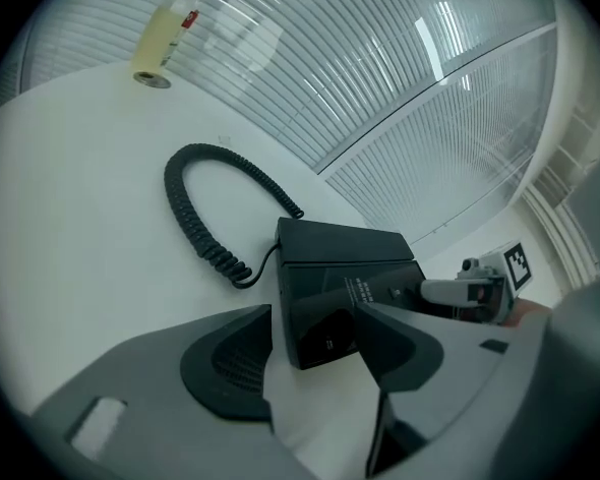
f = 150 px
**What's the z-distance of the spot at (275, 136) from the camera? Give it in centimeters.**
approx. 35.1cm

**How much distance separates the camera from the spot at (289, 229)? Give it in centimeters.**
approx. 13.0cm

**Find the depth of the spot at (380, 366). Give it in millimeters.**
approx. 59mm

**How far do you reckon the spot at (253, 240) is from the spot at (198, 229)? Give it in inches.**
approx. 2.1in

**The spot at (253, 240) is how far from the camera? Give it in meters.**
approx. 0.137m

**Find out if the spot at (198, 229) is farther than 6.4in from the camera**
no

